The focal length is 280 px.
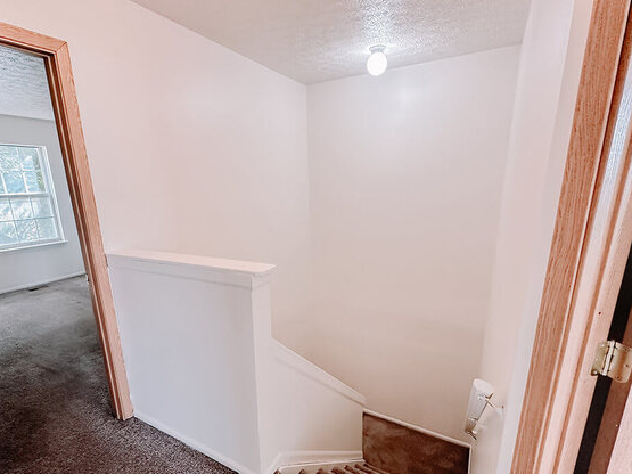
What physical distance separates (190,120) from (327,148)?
1.44 m

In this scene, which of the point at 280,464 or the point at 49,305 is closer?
the point at 280,464

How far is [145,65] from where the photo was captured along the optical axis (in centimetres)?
173

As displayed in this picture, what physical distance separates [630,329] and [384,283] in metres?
2.35

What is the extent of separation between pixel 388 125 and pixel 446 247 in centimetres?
129

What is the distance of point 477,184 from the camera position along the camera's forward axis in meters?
2.33

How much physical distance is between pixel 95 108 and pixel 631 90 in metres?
2.10

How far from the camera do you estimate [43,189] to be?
4.71 meters

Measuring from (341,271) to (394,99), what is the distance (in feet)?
6.08

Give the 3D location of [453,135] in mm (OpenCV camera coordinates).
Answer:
(1223, -896, 2362)

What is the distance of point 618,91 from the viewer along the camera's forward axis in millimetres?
499

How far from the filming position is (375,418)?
3133mm

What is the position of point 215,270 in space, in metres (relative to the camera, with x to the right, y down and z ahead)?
(-0.42, 0.14, 1.21)

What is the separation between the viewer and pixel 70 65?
1435mm

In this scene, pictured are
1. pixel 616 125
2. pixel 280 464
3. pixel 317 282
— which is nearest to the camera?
pixel 616 125

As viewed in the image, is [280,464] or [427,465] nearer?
[280,464]

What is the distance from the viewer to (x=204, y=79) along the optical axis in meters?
2.07

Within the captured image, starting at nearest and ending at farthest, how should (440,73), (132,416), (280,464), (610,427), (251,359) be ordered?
1. (610,427)
2. (251,359)
3. (280,464)
4. (132,416)
5. (440,73)

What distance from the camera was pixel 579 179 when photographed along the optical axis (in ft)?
1.82

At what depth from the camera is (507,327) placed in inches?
46.0

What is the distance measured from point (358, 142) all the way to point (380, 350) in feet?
7.40

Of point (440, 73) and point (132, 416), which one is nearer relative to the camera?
point (132, 416)

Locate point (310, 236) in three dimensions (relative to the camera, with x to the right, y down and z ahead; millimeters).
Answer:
(-51, -6, 3323)
